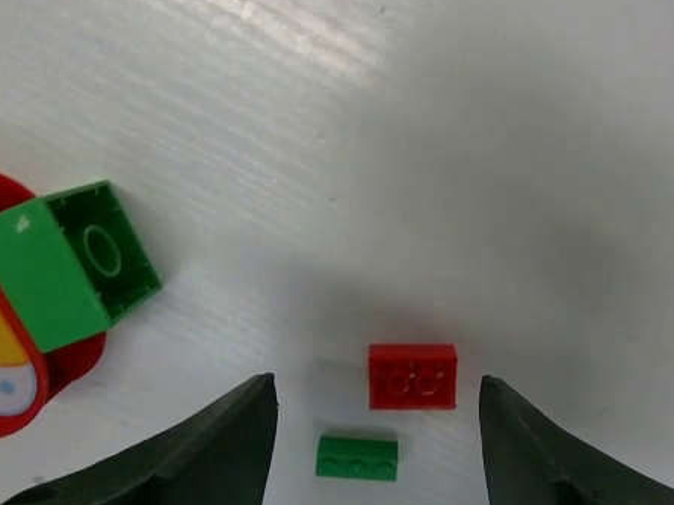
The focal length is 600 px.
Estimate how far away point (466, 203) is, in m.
0.155
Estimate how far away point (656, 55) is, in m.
0.143
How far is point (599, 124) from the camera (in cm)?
14.8
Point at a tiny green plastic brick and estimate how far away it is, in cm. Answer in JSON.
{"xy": [360, 458], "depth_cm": 17.1}
